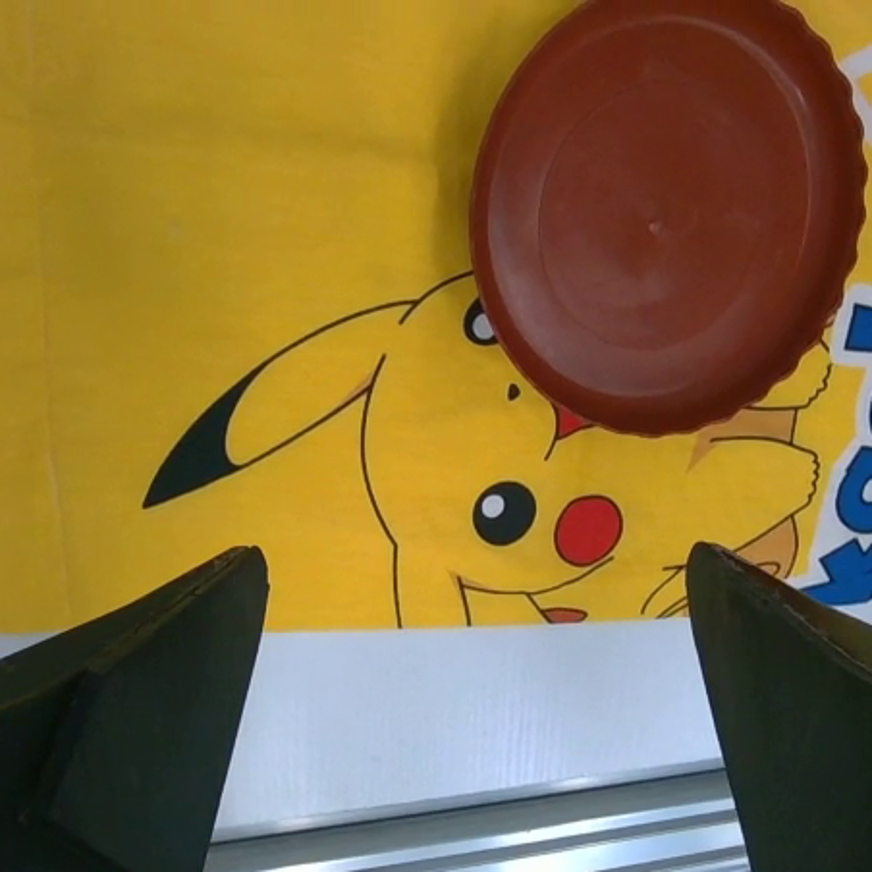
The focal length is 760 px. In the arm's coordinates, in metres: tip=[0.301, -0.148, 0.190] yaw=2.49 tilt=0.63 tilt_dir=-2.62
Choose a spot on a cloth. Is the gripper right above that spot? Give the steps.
Cloth: pixel (199, 332)
Going straight down, the gripper lands at: (364, 393)
Offset right in the picture ≈ -0.061 m
Offset up in the picture ≈ 0.028 m
Picture right, in the arm's axes = (cos(yaw), sin(yaw)) = (cos(2.49), sin(2.49)) = (-0.795, 0.606)
Picture up, in the arm's axes = (-sin(yaw), cos(yaw)) = (-0.606, -0.795)
Move = offset right × picture right + offset up × picture up = -0.061 × (-0.795, 0.606) + 0.028 × (-0.606, -0.795) = (0.032, -0.059) m
Goal = tip + move = (0.301, -0.148) + (0.032, -0.059) = (0.333, -0.207) m
Length of the move = √(0.032² + (-0.059)²) = 0.067 m
Lined up (within 0.02 m)? 0.067 ≥ 0.02, so no
